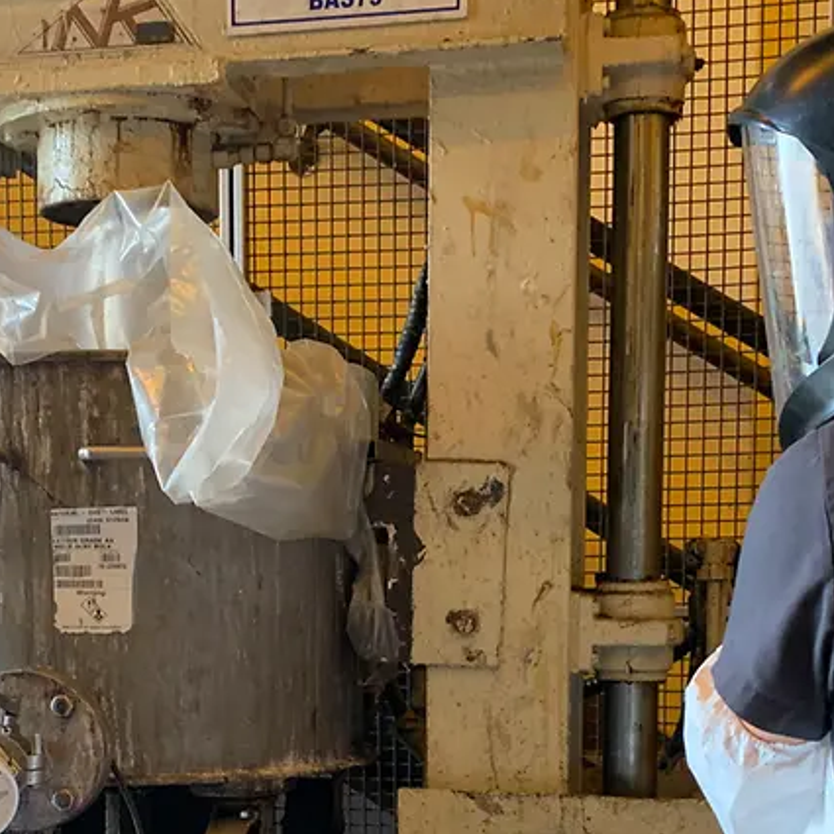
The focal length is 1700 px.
1. Measure the width of the vertical support column at (x=511, y=409) from the image.
Approx. 0.16m.
2. What's the minimum gripper opening that fits around the metal pipe at (x=636, y=348)?
Approx. 0.06m.
3. what is distance of the metal pipe at (x=636, y=348) to the camera
Approx. 1.85m.
